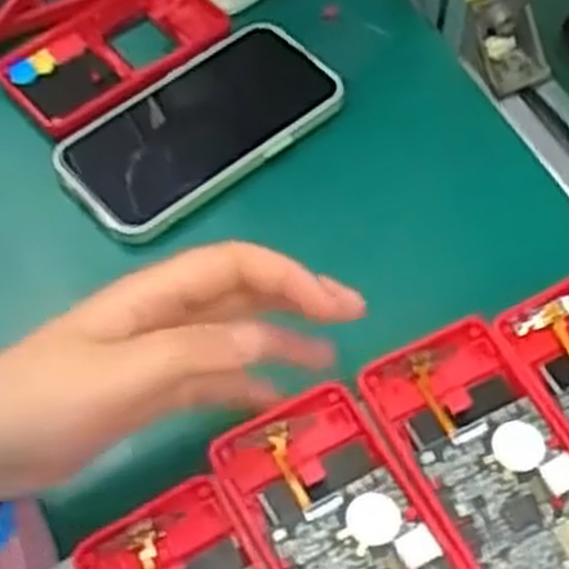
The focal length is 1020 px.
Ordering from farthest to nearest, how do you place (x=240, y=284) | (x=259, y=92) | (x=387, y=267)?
1. (x=259, y=92)
2. (x=387, y=267)
3. (x=240, y=284)

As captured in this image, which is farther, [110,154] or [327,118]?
[110,154]

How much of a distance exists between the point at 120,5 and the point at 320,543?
0.353m

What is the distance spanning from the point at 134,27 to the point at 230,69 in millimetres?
69

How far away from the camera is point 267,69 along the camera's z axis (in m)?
0.620

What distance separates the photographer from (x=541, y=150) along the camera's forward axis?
1.812 ft

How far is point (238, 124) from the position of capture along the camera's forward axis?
0.673 meters

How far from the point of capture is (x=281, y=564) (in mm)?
371

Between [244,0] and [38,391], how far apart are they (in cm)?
33.1

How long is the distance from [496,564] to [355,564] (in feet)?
0.171

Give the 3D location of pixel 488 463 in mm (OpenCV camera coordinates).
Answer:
(79, 70, 391)

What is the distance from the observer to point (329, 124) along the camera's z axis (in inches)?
22.28

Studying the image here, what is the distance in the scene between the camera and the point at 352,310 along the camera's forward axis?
15.64 inches

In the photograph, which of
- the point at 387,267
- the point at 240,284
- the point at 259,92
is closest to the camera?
the point at 240,284

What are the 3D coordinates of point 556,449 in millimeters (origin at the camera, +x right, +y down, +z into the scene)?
(107, 65, 395)

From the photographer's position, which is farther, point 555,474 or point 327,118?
point 327,118

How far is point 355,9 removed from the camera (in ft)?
1.975

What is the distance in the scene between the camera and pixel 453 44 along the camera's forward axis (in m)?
0.575

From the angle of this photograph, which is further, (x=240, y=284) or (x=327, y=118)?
(x=327, y=118)

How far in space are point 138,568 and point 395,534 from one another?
0.097m

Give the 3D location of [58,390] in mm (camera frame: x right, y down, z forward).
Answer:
(-76, 36, 343)

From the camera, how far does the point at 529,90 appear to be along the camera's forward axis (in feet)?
1.837

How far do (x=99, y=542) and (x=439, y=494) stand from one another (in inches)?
5.10
